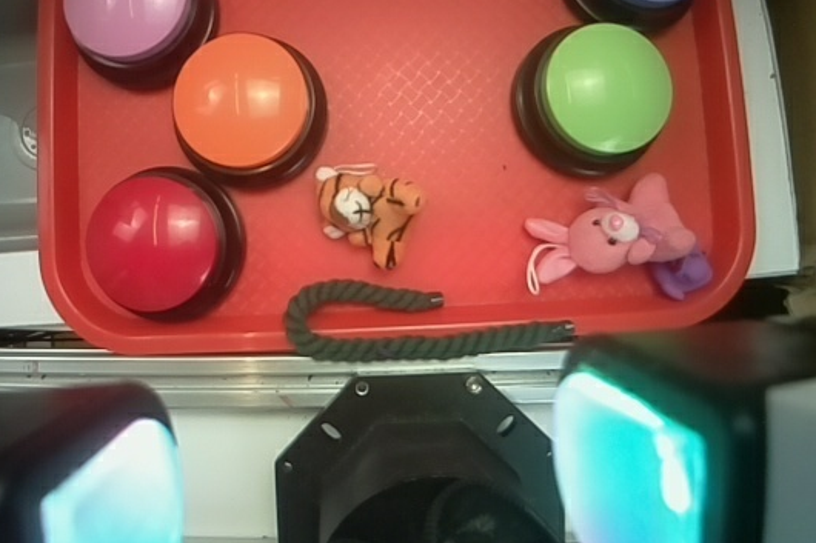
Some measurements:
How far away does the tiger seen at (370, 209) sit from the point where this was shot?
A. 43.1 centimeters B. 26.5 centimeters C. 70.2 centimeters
B

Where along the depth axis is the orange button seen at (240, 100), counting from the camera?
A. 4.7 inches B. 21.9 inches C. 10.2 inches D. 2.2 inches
C

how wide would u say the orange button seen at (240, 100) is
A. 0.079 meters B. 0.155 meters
A

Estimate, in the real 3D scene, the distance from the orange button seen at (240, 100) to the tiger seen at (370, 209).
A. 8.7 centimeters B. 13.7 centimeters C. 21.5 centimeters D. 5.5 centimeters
A

